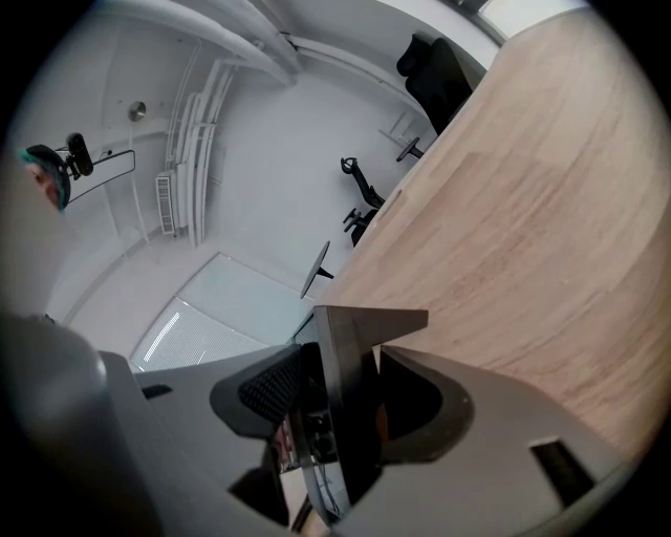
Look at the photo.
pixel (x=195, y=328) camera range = 5.2ft
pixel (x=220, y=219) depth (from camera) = 7.7ft
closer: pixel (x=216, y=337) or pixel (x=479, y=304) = pixel (x=479, y=304)
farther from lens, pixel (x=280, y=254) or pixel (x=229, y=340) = pixel (x=280, y=254)
